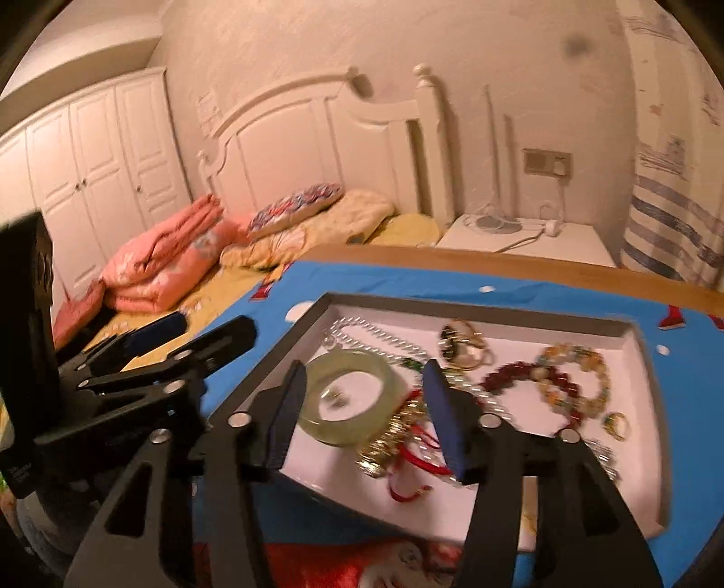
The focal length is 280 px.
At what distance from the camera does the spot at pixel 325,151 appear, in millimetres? Around 1052 millimetres
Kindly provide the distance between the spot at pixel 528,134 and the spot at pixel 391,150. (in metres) Around 0.498 metres
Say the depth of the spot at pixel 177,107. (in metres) Around 1.375 metres
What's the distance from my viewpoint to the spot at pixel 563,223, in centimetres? Around 75.0 centimetres
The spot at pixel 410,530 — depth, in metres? Around 0.109 metres
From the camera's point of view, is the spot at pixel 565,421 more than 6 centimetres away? Yes
